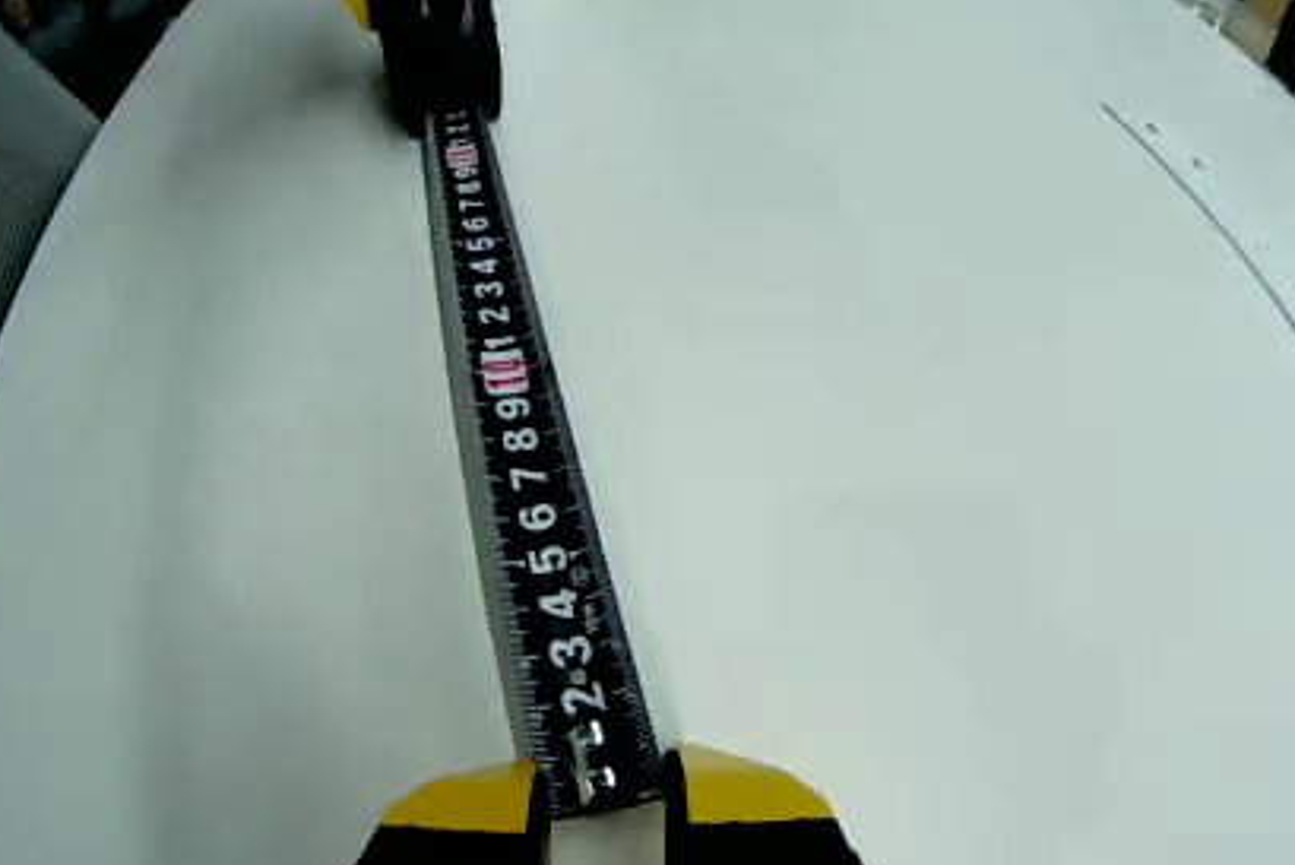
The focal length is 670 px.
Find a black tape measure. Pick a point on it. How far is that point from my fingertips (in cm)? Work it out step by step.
Where the fingertips would meet: at (602, 751), depth: about 12.5 cm
Black tape measure: at (555, 625), depth: about 12.8 cm
Ahead = object depth - fingertip depth = 12.8 - 12.5 = 0.3 cm
Right of the fingertips: about -0.9 cm
Down from the fingertips: about -2.7 cm
Total distance = sqrt(ahead^2 + right^2 + down^2) = sqrt(0.3^2 + (-0.9)^2 + (-2.7)^2) = 2.9 cm
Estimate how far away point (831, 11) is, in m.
0.30
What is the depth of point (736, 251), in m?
0.20
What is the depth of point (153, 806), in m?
0.12
